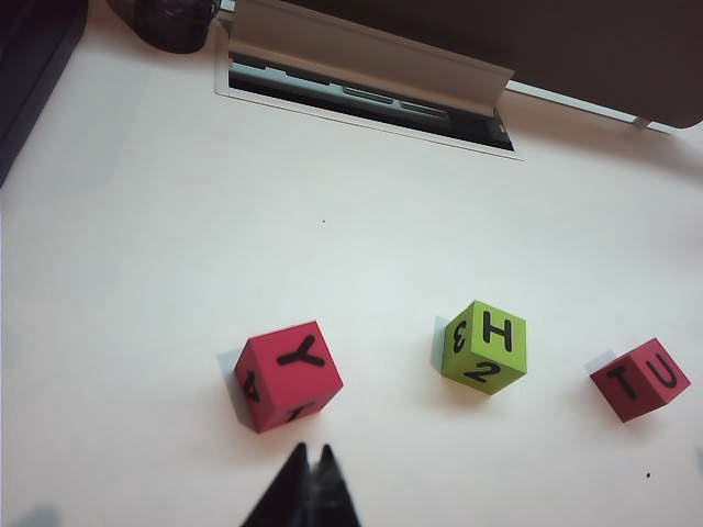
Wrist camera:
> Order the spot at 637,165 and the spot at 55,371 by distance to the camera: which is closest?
spot at 55,371
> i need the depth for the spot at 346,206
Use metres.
0.502
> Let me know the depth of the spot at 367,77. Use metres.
0.651
